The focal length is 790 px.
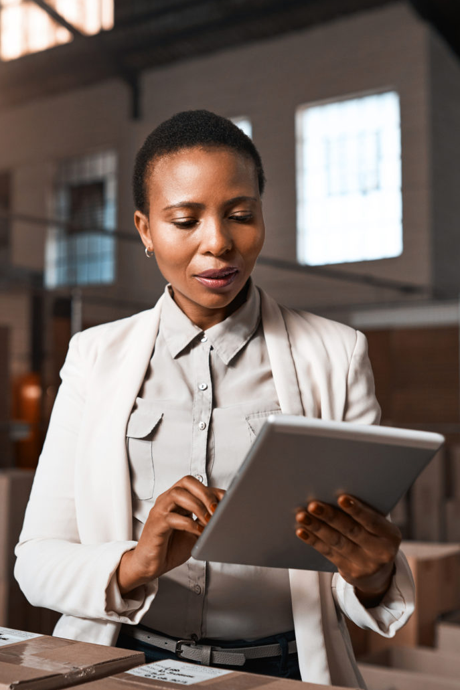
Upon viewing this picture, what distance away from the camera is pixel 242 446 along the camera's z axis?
3.41ft

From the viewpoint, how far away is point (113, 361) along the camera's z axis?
112cm

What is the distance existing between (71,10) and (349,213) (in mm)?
3784

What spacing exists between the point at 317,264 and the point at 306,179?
84 centimetres

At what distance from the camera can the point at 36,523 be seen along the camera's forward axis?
1061 millimetres

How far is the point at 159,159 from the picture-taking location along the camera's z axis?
1.06m

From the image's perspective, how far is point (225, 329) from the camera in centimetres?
110

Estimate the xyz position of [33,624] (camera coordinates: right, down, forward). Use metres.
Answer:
(-0.61, 0.87, 2.46)

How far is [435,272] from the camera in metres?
7.05

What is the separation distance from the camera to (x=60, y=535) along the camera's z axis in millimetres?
1063

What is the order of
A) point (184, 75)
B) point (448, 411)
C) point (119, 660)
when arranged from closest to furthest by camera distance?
1. point (119, 660)
2. point (448, 411)
3. point (184, 75)

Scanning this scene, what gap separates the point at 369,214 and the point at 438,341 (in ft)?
5.57

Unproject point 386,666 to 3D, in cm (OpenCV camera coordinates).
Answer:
(49, 101, 248)

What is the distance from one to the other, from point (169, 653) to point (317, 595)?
0.66ft

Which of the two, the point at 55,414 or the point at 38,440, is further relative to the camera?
the point at 38,440

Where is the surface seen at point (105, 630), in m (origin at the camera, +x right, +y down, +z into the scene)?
(-0.16, 0.37, 1.02)

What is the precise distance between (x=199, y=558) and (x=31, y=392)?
5.76 meters

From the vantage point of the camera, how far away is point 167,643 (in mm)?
1010

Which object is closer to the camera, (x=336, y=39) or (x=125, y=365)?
(x=125, y=365)

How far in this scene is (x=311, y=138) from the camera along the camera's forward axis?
7.62m

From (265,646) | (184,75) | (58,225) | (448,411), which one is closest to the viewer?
(265,646)

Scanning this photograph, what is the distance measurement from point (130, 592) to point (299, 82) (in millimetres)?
7416

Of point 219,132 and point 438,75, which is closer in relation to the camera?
point 219,132
